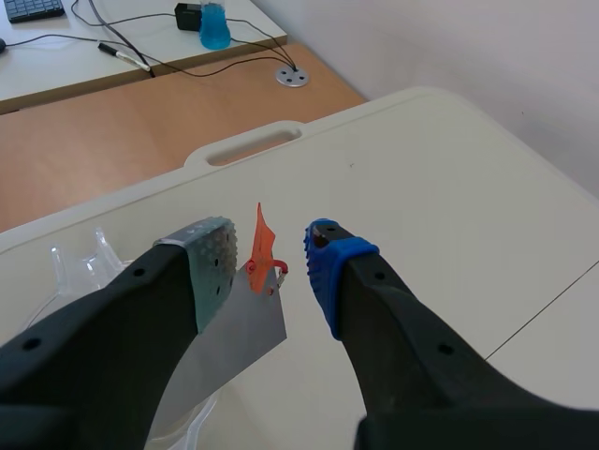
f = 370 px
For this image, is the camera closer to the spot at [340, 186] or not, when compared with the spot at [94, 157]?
yep

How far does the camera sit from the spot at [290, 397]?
~9.1 inches

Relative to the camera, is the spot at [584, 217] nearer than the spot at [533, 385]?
nope

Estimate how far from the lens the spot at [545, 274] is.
~12.0 inches

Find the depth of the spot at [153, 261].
~3.2 inches

